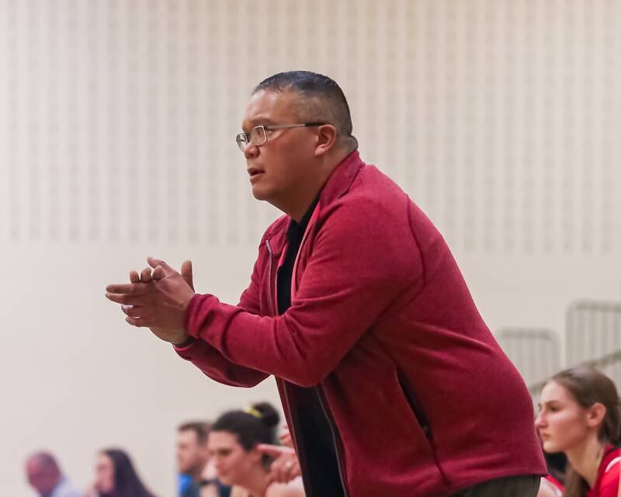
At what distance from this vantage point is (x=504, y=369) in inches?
175

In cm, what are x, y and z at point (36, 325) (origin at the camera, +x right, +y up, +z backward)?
(-263, -74, -1959)

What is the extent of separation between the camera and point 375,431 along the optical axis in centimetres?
439

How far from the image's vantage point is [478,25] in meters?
20.7

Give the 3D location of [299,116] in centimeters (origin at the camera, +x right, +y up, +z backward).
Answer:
(-3, 30, -465)

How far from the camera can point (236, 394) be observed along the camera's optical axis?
19.3 metres

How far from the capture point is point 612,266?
19.9m

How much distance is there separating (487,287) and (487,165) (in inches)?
50.1

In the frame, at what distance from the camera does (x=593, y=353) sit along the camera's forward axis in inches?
731

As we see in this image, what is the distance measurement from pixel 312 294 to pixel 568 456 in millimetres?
3938

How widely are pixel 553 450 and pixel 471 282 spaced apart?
478 inches

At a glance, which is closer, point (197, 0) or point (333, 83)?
point (333, 83)

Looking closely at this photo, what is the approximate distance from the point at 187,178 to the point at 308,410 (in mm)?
15519

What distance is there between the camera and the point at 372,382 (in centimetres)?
438

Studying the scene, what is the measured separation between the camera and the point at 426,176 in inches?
804

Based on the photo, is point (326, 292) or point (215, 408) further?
point (215, 408)

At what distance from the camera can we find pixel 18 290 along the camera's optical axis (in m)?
19.7

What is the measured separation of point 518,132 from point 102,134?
4142 mm

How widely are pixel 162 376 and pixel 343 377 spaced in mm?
15172

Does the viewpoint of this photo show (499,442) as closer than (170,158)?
Yes

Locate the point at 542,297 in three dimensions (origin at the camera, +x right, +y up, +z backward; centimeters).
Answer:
(227, -48, -1995)
